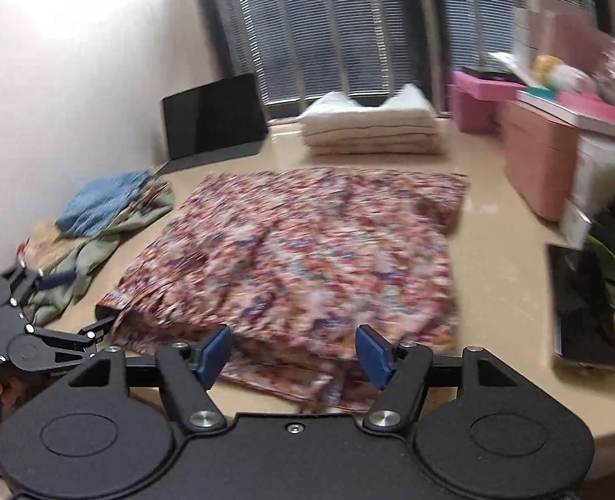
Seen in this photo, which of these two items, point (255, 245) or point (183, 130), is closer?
point (255, 245)

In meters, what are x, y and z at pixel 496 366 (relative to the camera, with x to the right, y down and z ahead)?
(0.056, 0.034, 0.074)

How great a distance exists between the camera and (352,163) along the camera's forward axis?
1.742ft

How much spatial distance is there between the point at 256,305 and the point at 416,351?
0.570ft

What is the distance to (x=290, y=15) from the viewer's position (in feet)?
2.22

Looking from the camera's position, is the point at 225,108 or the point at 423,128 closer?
the point at 423,128

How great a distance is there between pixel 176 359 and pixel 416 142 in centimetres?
54.6

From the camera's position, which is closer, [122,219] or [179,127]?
[122,219]

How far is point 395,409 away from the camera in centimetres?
5.9

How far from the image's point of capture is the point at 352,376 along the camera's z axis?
0.19 meters

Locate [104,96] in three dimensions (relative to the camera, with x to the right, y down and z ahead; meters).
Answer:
(-0.504, -0.390, 0.575)

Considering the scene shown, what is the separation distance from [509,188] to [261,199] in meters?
0.39

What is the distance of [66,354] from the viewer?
0.609 ft

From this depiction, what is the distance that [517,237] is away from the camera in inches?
11.82

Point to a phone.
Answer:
[583,312]

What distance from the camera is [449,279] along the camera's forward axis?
214 millimetres

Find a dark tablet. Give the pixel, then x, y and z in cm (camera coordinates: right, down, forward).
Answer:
[212,118], at (-24.9, -35.2, 74.1)

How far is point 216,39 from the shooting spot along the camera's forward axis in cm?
77.8

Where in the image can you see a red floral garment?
[311, 254]

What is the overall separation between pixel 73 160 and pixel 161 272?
492 mm
